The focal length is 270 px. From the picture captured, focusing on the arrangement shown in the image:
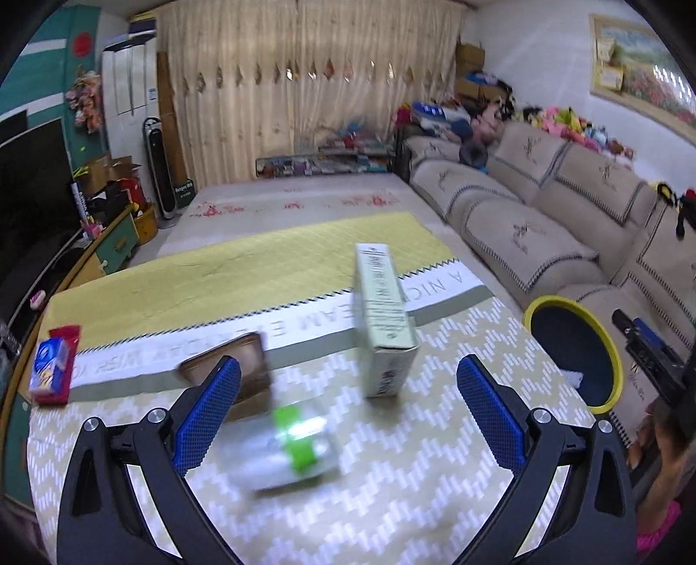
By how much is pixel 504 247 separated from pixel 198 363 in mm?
1225

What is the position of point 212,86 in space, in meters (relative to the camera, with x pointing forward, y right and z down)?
(1.742, -1.238, -1.867)

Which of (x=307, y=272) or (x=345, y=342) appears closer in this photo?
(x=345, y=342)

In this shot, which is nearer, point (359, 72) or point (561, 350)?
point (561, 350)

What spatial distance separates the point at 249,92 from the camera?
1913 millimetres

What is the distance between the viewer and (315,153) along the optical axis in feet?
7.84

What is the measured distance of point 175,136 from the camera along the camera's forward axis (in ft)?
6.16

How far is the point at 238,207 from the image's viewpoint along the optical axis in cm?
169.6

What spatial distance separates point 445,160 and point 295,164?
4.248 feet

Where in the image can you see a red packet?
[73, 353]

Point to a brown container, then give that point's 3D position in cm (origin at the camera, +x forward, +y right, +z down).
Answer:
(253, 363), at (15.9, -5.9, 4.9)

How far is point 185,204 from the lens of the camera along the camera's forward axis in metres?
2.10

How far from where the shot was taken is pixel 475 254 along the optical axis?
4.273 feet

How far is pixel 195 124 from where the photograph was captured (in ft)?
6.34

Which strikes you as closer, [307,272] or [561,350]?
[307,272]

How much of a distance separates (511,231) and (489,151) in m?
1.17

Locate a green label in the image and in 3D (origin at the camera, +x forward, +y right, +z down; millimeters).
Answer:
[290, 443], at (127, -30, 86)

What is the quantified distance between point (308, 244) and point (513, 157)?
1937 millimetres

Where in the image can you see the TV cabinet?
[112, 242]

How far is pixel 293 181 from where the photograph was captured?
2075mm

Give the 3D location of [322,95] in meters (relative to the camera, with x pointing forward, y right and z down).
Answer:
(2.107, -0.219, -1.855)

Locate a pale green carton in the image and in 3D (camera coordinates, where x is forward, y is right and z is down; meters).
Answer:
(382, 322), at (0.169, 0.023, 0.023)
